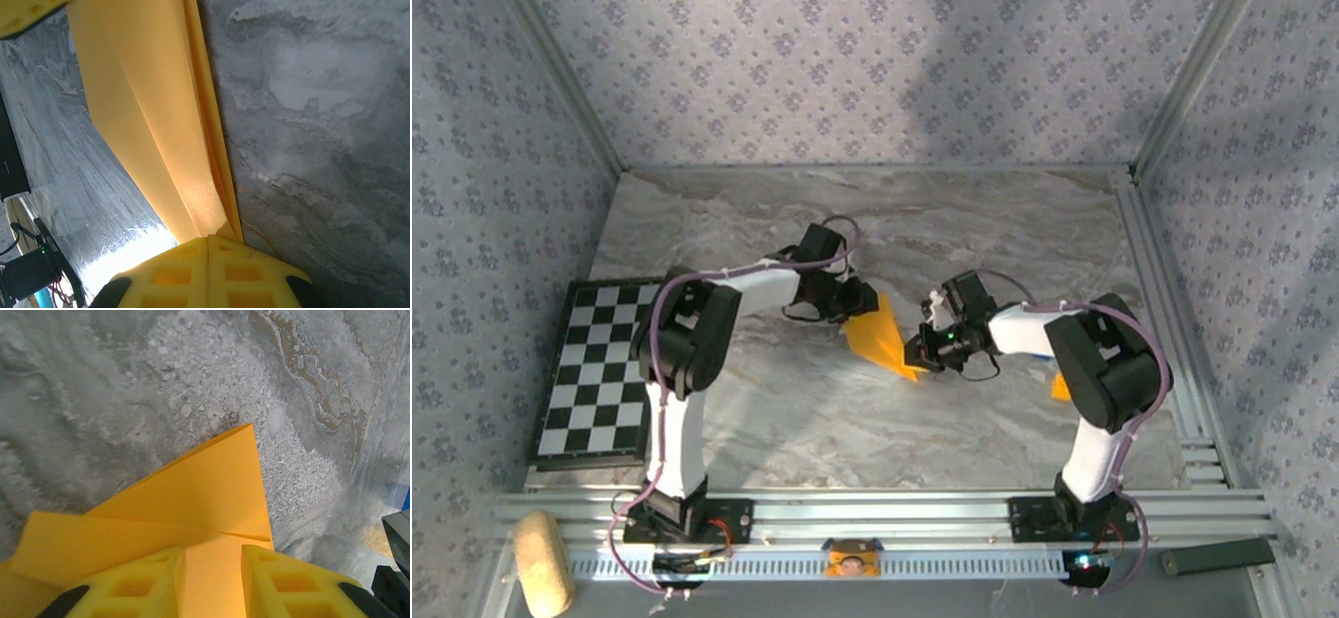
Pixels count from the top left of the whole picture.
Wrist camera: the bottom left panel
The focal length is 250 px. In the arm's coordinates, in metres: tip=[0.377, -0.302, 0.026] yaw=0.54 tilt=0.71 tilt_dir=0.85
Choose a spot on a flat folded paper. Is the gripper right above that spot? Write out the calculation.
Flat folded paper: pixel (211, 489)
Going straight down, the gripper lands at: (202, 552)
Gap right in the picture ≈ 0.004 m
Gap up in the picture ≈ 0.024 m
Picture right, in the arm's axes = (cos(yaw), sin(yaw)) = (cos(0.54), sin(0.54)) = (0.858, 0.514)
Picture up, in the arm's axes = (-sin(yaw), cos(yaw)) = (-0.514, 0.858)
Move = gap right × picture right + gap up × picture up = 0.004 × (0.858, 0.514) + 0.024 × (-0.514, 0.858) = (-0.009, 0.023) m
Goal = tip + move = (0.377, -0.302) + (-0.009, 0.023) = (0.368, -0.279) m
Length of the move = √((-0.009)² + 0.023²) = 0.025 m
Lined up (within 0.02 m)? 0.025 ≥ 0.02, so no
